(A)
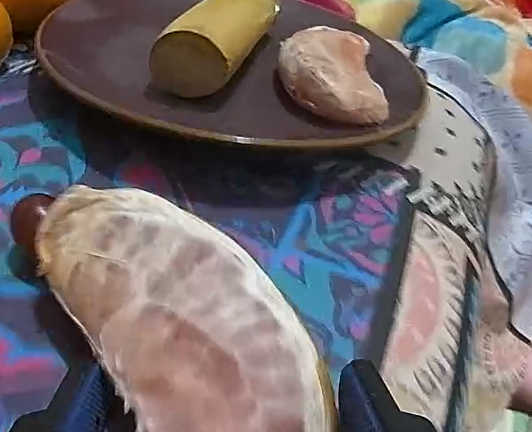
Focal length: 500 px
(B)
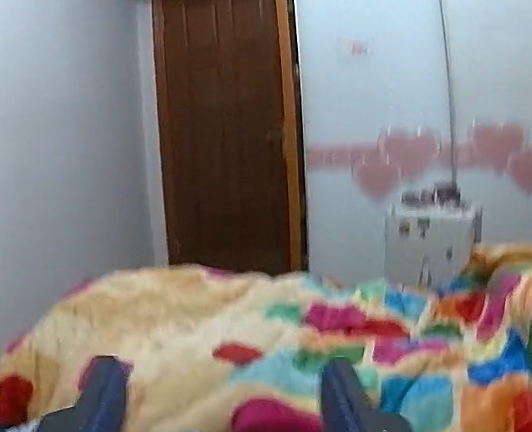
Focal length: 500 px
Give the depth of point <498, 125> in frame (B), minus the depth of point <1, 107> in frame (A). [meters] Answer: 1.836 meters.
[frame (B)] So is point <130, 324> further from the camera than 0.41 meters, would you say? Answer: Yes.
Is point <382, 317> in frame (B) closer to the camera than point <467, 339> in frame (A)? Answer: No.
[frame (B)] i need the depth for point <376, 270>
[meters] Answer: 2.237 meters.
